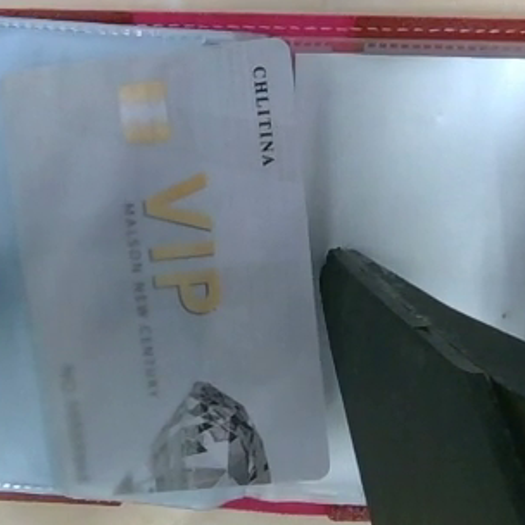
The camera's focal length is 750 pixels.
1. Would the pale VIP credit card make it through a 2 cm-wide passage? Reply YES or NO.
NO
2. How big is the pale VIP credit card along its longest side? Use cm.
8.0 cm
